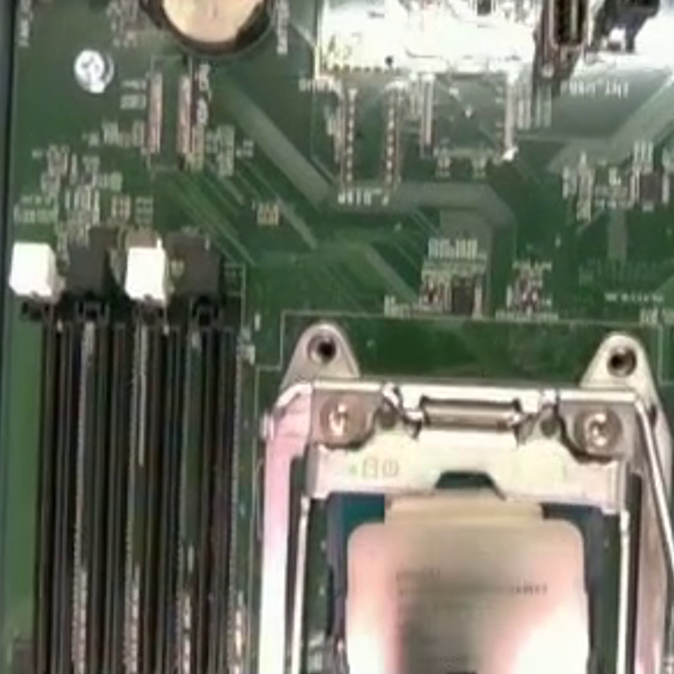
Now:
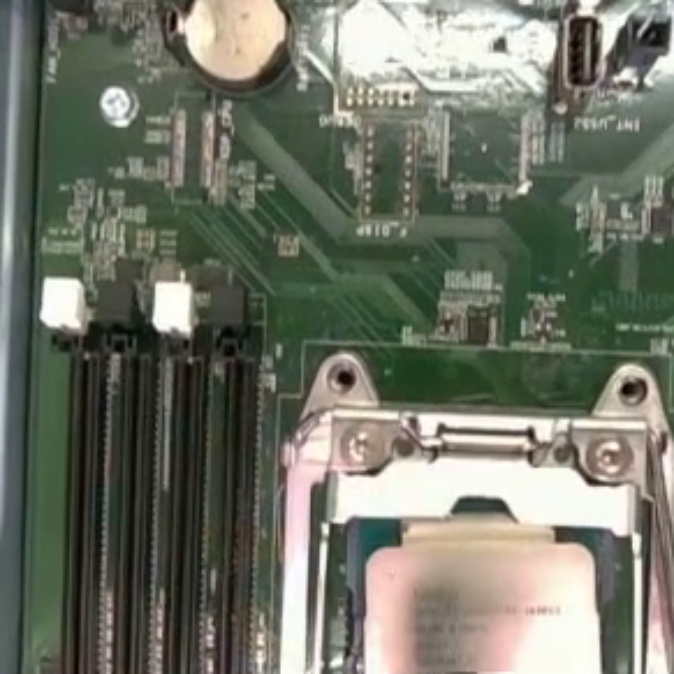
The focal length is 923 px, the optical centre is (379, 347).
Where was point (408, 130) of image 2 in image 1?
[391, 95]
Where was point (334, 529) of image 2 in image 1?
[314, 504]
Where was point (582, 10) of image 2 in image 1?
out of view
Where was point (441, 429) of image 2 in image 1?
[424, 401]
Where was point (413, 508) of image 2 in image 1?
[396, 483]
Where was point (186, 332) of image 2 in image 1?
[160, 300]
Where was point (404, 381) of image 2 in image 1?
[386, 352]
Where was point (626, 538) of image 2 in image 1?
[614, 515]
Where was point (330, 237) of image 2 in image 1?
[310, 204]
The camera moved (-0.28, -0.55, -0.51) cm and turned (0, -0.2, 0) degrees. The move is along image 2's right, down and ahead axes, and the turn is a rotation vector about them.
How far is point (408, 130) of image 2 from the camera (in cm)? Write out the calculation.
In image 1: (391, 95)
Lens distortion: small
Corrected for the turn = (391, 95) rotated by (0, 0.2, 0) degrees = (394, 95)
Parallax in y = 95 − 130 = -35 px
Pixels from centre = 95 − 347 = -252 px
Depth = (focal length × move down − pixels from centre × move ahead) ÷ parallax = (923 × (-0.55) − (-252) × (-0.51)) ÷ (-35) = (-507.65 − 128.52) ÷ (-35) = -636.17 ÷ (-35) = 18.2 cm
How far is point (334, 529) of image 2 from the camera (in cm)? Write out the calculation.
In image 1: (314, 504)
Lens distortion: small
Corrected for the turn = (314, 504) rotated by (0, 0.2, 0) degrees = (317, 504)
Parallax in y = 504 − 529 = -25 px
Pixels from centre = 504 − 347 = 157 px
Depth = (focal length × move down − pixels from centre × move ahead) ÷ parallax = (923 × (-0.55) − 157 × (-0.51)) ÷ (-25) = (-507.65 − (-80.07)) ÷ (-25) = -427.58 ÷ (-25) = 17.1 cm
